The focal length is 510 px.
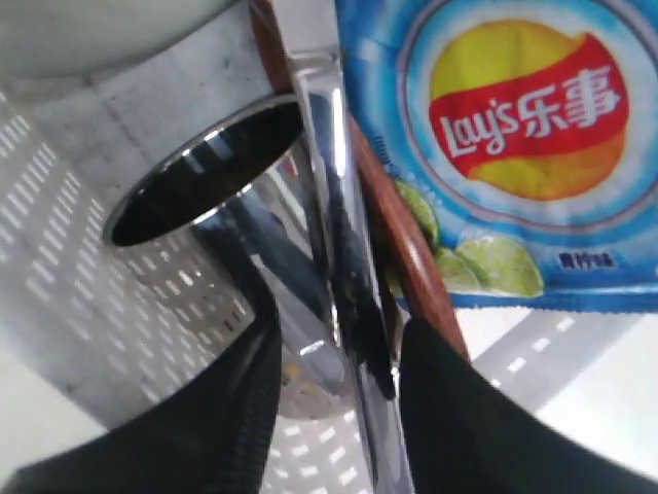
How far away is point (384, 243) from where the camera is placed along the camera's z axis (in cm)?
13.4

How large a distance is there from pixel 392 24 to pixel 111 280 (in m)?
0.089

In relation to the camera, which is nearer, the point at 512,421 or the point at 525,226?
the point at 512,421

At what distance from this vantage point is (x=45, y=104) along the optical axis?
14.6 centimetres

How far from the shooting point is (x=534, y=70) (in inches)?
3.71

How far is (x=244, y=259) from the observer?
0.395 feet

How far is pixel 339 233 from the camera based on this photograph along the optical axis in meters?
0.117

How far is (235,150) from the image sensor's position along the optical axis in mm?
162

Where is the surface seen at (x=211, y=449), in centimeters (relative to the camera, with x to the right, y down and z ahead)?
(-1.4, 2.8, 6.3)

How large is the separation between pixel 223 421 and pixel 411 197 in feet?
0.256

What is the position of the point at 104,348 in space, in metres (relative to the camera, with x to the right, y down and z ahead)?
(-0.044, 0.024, 0.101)

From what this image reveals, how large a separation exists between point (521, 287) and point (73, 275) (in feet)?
0.345

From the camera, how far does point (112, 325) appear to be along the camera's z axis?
0.360 ft

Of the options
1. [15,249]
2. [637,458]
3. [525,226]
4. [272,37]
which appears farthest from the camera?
[637,458]

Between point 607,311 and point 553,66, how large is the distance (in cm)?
6.7

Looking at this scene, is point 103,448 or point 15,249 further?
point 15,249

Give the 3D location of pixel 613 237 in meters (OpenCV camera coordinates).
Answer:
(0.058, 0.002, 0.103)

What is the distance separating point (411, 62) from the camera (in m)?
0.112

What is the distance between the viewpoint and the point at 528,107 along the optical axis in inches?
3.90

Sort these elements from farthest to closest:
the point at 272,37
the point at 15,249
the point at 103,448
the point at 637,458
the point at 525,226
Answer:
the point at 637,458 → the point at 272,37 → the point at 525,226 → the point at 15,249 → the point at 103,448

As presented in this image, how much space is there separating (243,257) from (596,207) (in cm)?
7.7

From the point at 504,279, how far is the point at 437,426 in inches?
2.12

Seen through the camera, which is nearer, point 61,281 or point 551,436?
point 551,436
